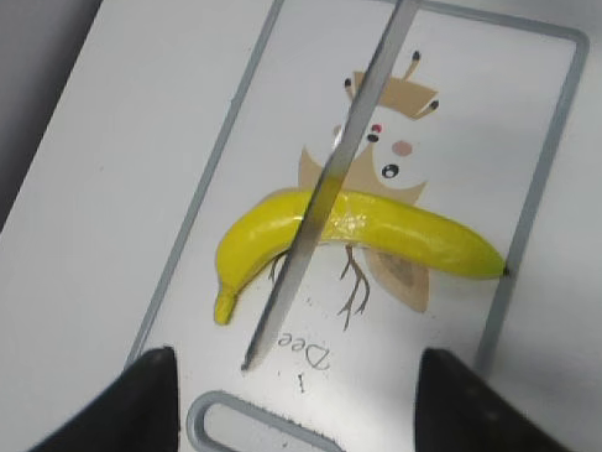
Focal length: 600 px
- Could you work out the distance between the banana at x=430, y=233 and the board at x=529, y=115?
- About 104 mm, straight-line.
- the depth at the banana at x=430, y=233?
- That's 356 mm.
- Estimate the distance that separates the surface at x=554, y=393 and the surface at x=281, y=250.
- Roughly 181 mm in a straight line.
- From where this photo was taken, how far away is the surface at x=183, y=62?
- Estimated at 452 mm.
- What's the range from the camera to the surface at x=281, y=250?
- About 385 mm.
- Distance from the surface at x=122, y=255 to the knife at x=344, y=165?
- About 172 mm apart.
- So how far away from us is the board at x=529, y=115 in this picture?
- Depth: 386 mm.
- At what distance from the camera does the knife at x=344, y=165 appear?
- 404 mm, roughly.
